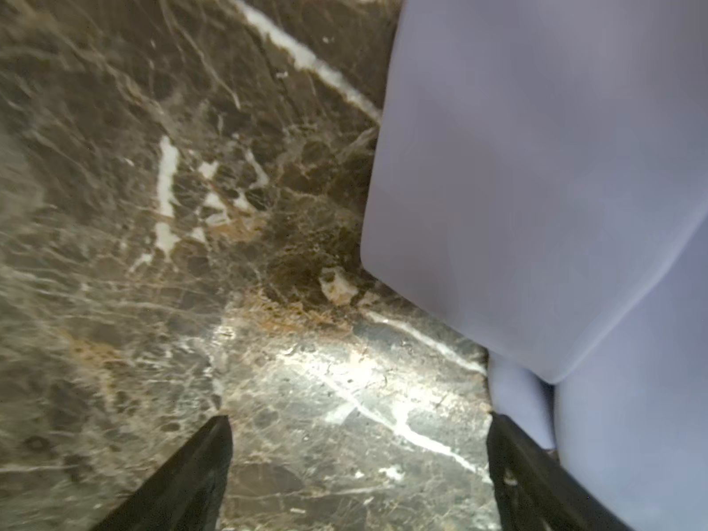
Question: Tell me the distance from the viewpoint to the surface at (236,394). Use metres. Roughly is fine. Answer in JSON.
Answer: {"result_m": 0.13}

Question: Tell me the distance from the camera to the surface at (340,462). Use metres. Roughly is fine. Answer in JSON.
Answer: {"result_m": 0.14}

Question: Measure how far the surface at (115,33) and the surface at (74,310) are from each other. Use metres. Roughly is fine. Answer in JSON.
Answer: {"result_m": 0.09}

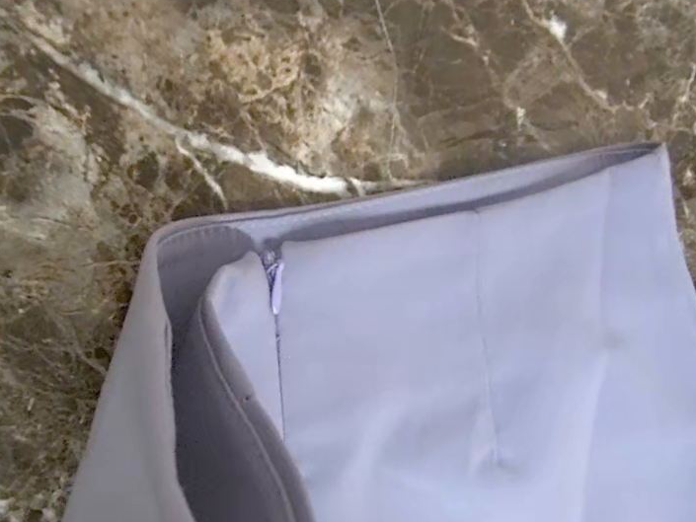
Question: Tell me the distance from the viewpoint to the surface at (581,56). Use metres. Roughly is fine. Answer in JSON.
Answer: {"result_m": 0.27}

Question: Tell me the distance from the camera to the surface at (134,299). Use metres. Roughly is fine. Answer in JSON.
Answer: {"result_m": 0.19}

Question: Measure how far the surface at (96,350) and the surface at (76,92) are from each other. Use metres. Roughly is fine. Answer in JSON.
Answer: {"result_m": 0.07}

